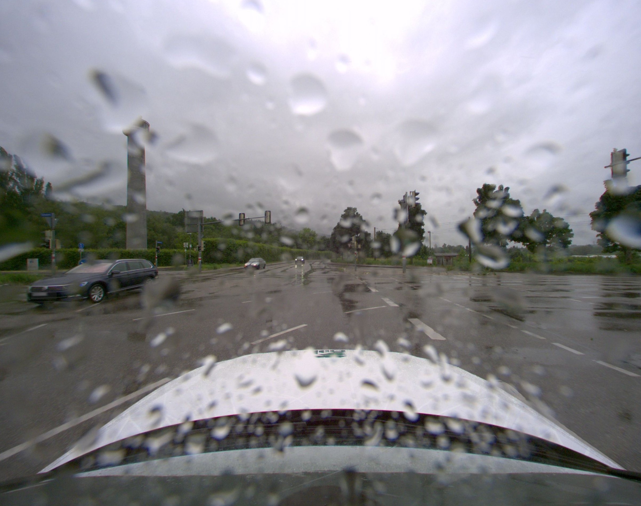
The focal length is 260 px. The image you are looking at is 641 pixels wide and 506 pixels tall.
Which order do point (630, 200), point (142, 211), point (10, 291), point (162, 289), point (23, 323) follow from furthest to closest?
point (142, 211), point (630, 200), point (10, 291), point (162, 289), point (23, 323)

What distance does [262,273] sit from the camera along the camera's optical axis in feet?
72.7

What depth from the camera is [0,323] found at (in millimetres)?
6313

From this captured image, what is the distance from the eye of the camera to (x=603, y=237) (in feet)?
124

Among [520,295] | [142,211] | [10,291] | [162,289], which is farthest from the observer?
[142,211]

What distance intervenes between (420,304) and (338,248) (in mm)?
46058

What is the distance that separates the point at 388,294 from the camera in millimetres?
9621

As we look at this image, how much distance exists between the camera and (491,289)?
1097cm

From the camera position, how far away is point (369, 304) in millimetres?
7907

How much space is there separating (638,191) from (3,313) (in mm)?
43080

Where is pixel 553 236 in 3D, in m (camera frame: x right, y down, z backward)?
(35.28, -2.39, -39.42)

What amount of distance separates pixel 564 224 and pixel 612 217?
15202mm

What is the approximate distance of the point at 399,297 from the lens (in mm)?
9194

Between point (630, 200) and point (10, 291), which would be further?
point (630, 200)

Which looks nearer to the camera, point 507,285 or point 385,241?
point 507,285

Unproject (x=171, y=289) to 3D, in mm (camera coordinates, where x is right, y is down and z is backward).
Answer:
(-6884, 1682, -11952)

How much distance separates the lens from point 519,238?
93.6 ft

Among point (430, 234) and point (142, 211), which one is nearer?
point (430, 234)

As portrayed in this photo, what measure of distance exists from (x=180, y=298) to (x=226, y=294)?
1.71 meters

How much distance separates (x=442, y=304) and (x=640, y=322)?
390 centimetres

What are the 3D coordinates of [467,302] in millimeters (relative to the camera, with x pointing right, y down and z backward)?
(4481, 1515, -7971)

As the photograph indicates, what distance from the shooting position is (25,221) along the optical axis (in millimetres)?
76854

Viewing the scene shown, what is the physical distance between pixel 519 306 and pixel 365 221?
3737 cm
